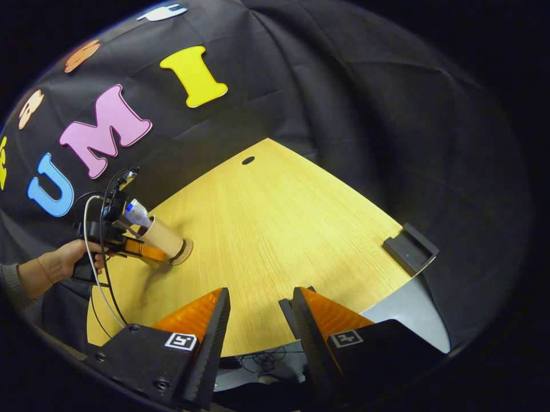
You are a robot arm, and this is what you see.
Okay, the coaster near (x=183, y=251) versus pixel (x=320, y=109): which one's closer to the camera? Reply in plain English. The coaster near (x=183, y=251) is nearer the lens.
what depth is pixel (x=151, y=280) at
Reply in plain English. The depth is 0.36 metres.
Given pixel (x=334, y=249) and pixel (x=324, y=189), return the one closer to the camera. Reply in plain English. It's pixel (x=334, y=249).
